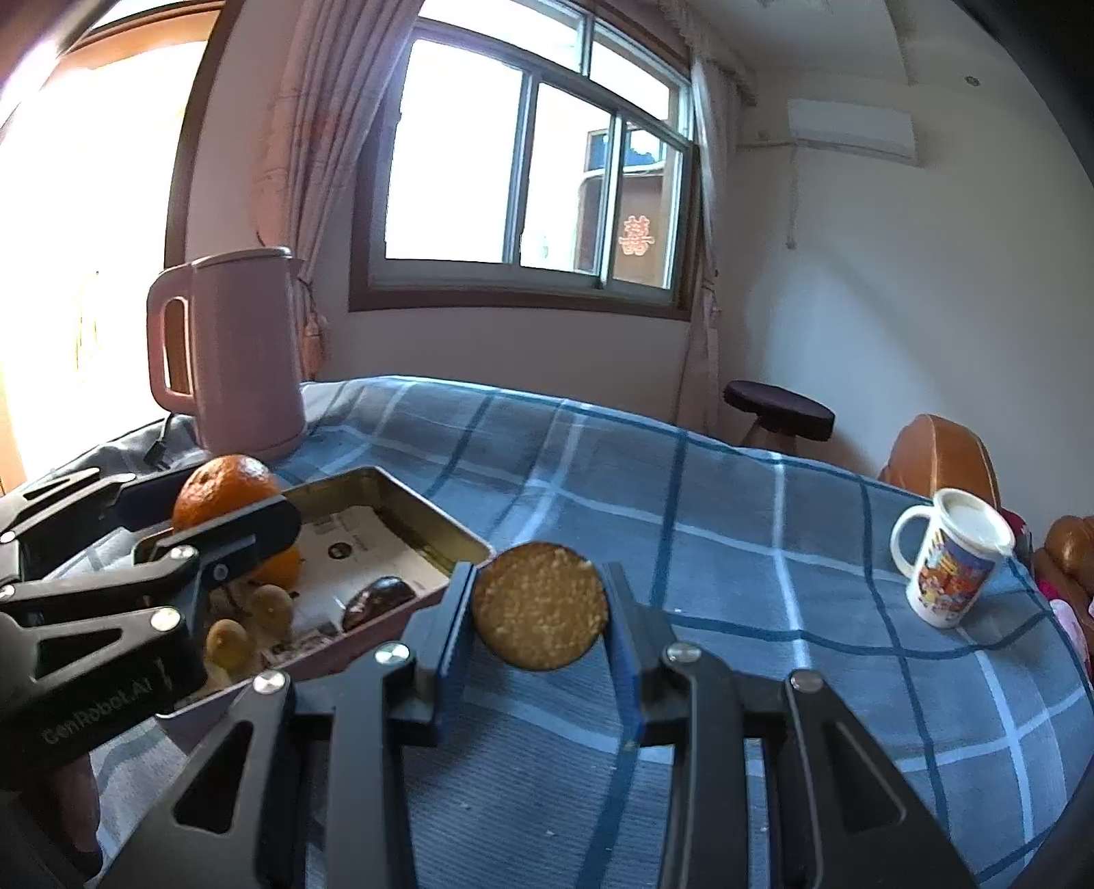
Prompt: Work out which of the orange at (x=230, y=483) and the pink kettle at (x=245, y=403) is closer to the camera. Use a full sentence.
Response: In the depth comparison of the orange at (x=230, y=483) and the pink kettle at (x=245, y=403), the closer one is the orange.

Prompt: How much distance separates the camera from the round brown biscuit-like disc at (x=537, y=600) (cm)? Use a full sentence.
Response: The camera sees the round brown biscuit-like disc at (x=537, y=600) at a depth of 10.0 centimetres.

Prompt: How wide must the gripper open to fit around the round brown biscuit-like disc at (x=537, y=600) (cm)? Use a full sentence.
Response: A gripper closing on the round brown biscuit-like disc at (x=537, y=600) needs an opening of about 3.3 centimetres.

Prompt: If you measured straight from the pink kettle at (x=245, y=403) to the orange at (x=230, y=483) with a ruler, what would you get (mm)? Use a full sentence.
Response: The distance separating the pink kettle at (x=245, y=403) and the orange at (x=230, y=483) is roughly 331 millimetres.

